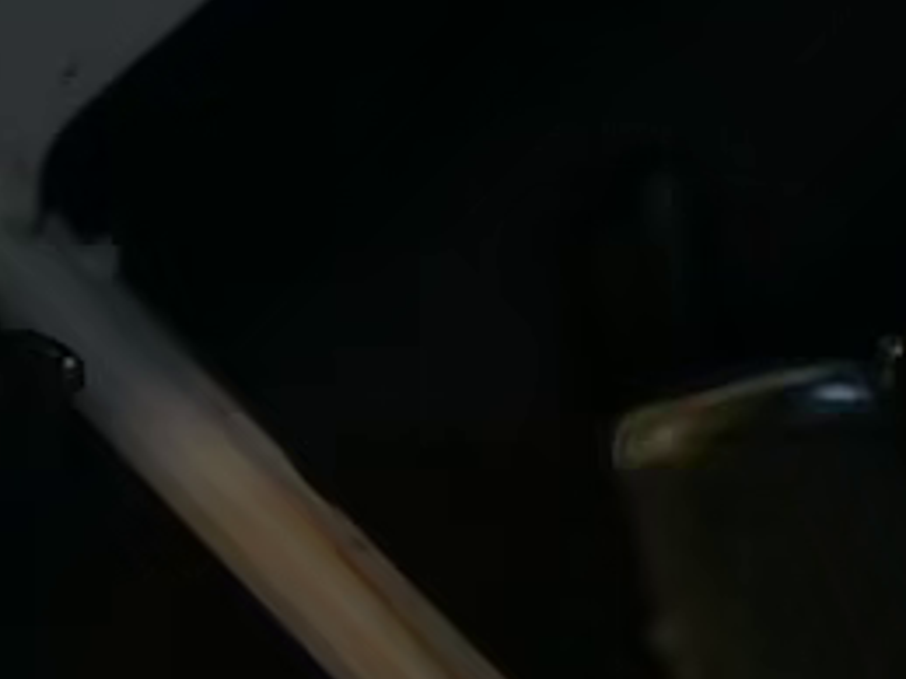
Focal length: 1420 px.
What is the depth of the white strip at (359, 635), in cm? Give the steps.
Real size ≈ 5.9 cm
Endpoints: (325, 667), (412, 586)
Size in pixels = √((412 − 325)² + (667 − 586)²) = 119 px
Distance from the camera = focal length × real size / size in pixels = 1420 × 5.9 / 119 = 70.4 cm
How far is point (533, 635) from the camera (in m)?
0.693
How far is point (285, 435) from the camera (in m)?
0.707
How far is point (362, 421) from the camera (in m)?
0.706
